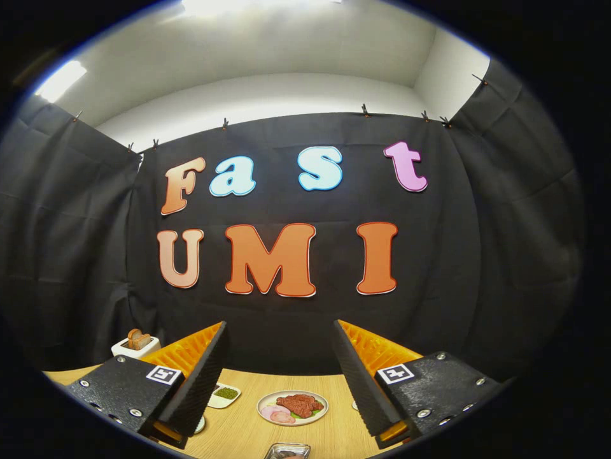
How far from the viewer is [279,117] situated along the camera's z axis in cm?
92.5

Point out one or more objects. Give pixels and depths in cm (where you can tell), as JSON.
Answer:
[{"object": "white toaster", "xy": [135, 347], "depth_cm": 37.9}, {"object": "small white dish", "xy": [224, 394]}, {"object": "light wooden table", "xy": [246, 434]}, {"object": "shiny metal tray", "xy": [287, 451]}]

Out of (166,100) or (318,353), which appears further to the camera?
(166,100)

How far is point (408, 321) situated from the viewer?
689 millimetres

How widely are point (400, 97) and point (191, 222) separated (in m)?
1.44

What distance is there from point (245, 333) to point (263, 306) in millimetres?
168

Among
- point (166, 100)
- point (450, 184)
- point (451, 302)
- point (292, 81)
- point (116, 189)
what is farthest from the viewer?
point (166, 100)

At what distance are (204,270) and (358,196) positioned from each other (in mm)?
716

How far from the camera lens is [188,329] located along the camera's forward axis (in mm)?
764

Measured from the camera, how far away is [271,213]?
2.622 feet

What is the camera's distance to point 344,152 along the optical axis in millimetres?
825

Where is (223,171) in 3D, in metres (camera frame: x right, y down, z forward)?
(-0.374, -0.311, 0.879)

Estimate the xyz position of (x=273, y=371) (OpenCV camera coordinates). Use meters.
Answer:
(-0.117, 0.689, 0.682)

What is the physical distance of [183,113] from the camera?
3.493 ft

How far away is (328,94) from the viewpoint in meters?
0.97

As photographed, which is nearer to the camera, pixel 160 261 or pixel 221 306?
pixel 221 306

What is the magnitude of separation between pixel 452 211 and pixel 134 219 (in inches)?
62.38

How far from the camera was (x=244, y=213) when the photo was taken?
2.667ft
